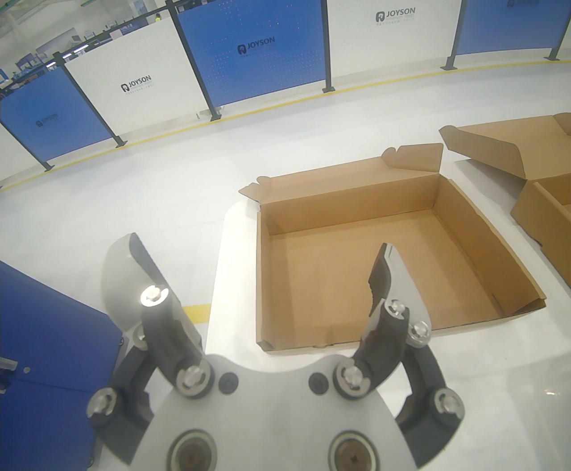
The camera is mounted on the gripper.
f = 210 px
1. Can you tell me which is farther away, pixel [252, 29] or pixel [248, 342]?
pixel [252, 29]
2. how far between pixel [500, 147] and pixel [248, 342]
0.5 m
3. hey which is further back, pixel [299, 56] or pixel [115, 140]
pixel [115, 140]
4. Give an estimate of the distance between pixel [299, 56] and pixel [94, 124].
2.8 m
5. From where the camera is, is pixel [500, 147] the more distant one compared to pixel [327, 89]?
no
6. What's the depth to pixel [94, 124]?
2.8 m
